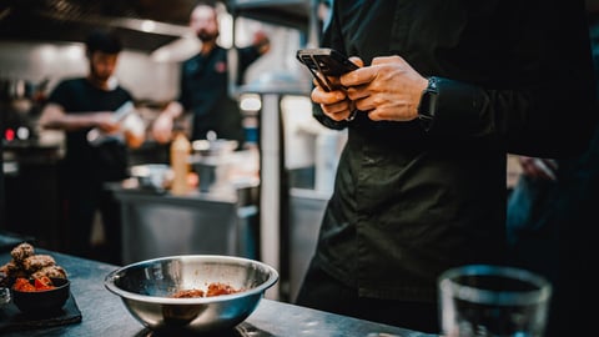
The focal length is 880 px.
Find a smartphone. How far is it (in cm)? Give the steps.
Pixel: (325, 64)
Opposite edges: (296, 55), (357, 68)
Size in the image = sqrt((357 - 296)**2 + (68 - 55)**2) = 62 px
Actual size ~ 9.3 cm
Depth = focal length * actual size / size in the image = 880 * 9.3 / 62 = 132.0 cm
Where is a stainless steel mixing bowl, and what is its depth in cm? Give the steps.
Pixel: (190, 275)
Opposite edges: (109, 290), (277, 280)
Size in the image = sqrt((277 - 109)**2 + (290 - 280)**2) = 168 px
Actual size ~ 24.5 cm
Depth = focal length * actual size / size in the image = 880 * 24.5 / 168 = 128.3 cm
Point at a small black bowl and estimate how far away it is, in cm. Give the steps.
Pixel: (43, 297)
Opposite edges: (15, 305), (69, 291)
Size in the image = sqrt((69 - 15)**2 + (305 - 291)**2) = 56 px
Actual size ~ 8.0 cm
Depth = focal length * actual size / size in the image = 880 * 8.0 / 56 = 125.7 cm
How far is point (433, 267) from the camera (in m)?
1.422
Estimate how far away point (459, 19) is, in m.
1.396
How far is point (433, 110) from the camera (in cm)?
133.0
